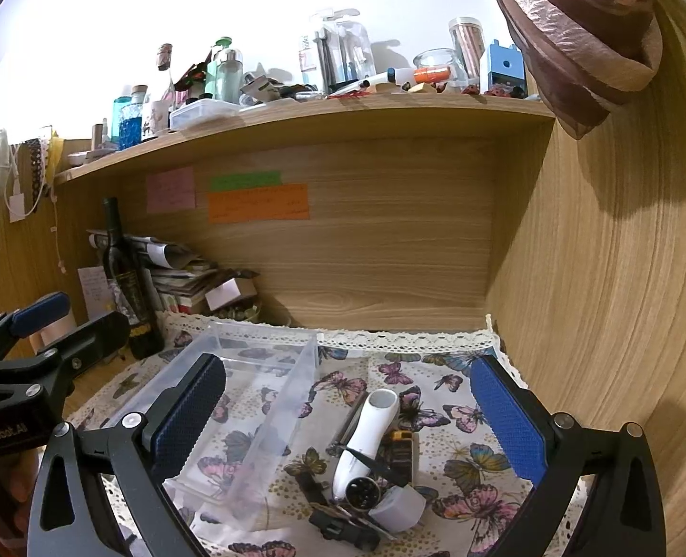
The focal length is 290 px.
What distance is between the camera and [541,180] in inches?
10.16

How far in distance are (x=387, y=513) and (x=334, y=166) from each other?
1.552 ft

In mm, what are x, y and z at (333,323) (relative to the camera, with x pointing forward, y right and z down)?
(558, -18, 85)

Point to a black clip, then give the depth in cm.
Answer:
(339, 528), 17.5 cm

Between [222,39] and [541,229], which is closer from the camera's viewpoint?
[541,229]

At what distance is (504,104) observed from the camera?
0.212 metres

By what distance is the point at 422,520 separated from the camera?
0.608 ft

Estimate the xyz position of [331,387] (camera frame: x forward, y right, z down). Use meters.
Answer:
(0.378, -0.016, 0.147)

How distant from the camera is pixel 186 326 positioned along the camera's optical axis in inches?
18.87

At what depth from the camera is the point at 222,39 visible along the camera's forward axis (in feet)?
1.154

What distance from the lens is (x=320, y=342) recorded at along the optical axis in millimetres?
473

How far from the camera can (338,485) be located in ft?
0.728

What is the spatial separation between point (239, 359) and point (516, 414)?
1.419 feet

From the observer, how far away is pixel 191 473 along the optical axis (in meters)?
0.229

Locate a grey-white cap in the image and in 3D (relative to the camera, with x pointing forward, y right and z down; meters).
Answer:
[399, 508], at (0.175, 0.044, 0.180)

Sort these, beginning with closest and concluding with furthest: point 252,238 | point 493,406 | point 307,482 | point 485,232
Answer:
1. point 493,406
2. point 307,482
3. point 485,232
4. point 252,238

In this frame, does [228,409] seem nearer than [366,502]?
No

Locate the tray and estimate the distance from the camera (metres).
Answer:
(258, 389), 0.373 metres

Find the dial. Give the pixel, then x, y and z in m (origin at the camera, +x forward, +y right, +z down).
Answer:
(363, 492), at (0.204, 0.017, 0.184)

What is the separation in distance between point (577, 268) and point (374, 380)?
294 mm

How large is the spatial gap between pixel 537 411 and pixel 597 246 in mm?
192

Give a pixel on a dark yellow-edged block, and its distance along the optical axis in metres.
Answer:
(402,451), 0.258 metres
